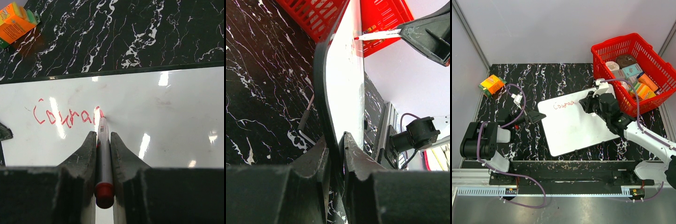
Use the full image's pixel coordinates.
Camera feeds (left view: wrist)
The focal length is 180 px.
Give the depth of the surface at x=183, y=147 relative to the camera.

175 millimetres

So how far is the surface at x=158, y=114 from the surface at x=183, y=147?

40 millimetres

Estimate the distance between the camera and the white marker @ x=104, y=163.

97 millimetres

